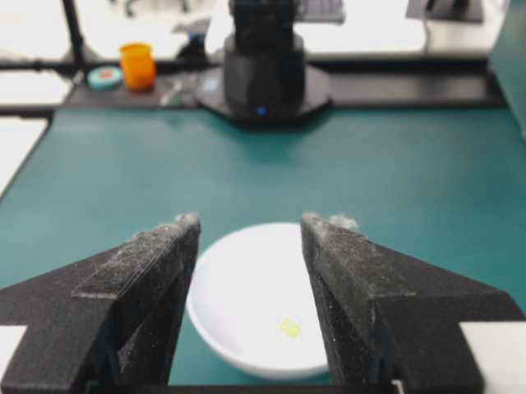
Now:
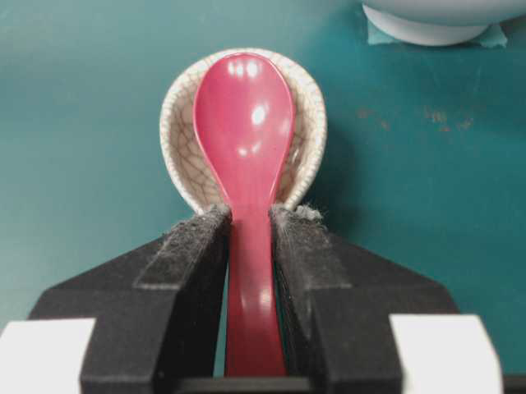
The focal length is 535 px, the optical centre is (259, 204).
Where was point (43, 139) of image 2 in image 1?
out of view
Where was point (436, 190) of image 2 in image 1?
out of view
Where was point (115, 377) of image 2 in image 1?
on the gripper
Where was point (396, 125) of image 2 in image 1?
out of view
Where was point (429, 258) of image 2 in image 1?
out of view
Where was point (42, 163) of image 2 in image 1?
out of view
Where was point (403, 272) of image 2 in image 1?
on the gripper
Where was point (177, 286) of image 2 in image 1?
on the gripper
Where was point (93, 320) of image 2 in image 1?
on the gripper
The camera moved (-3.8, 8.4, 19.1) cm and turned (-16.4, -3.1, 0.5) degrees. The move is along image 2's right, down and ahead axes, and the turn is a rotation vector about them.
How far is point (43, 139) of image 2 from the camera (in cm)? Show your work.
Match in image 1: out of view, so can't triangulate
Estimated depth: about 22.8 cm
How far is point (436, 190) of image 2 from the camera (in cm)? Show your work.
Match in image 1: out of view, so can't triangulate
Estimated depth: about 20.3 cm
